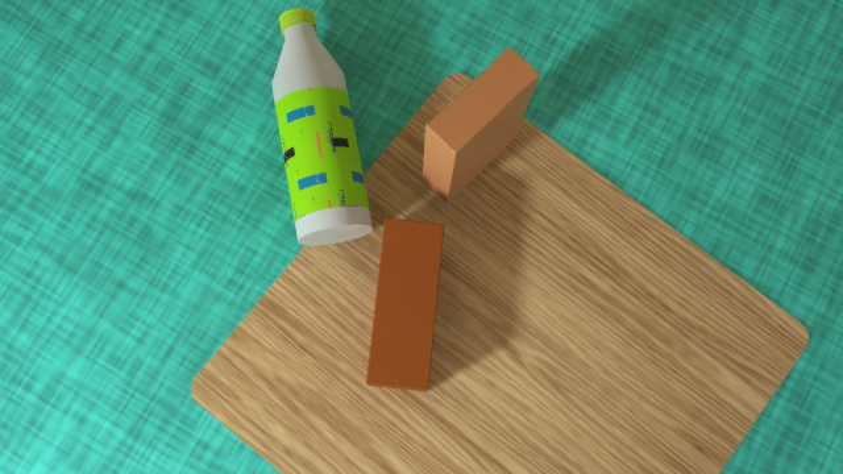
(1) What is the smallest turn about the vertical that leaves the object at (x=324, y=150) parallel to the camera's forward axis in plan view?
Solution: 15 deg
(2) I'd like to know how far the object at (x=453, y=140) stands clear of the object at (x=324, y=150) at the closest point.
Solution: 2 in
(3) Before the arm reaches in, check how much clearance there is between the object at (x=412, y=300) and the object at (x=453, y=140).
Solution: 1 in
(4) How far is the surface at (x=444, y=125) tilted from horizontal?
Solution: 0 deg
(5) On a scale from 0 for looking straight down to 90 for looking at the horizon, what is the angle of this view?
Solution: 12 deg
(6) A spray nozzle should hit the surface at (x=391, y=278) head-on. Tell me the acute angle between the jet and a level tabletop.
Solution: 90 deg
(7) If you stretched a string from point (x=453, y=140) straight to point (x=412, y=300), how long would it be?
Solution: 5 in
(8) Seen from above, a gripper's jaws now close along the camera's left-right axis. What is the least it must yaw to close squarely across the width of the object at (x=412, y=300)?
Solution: 2 deg
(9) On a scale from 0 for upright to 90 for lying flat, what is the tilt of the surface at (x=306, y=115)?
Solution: 81 deg
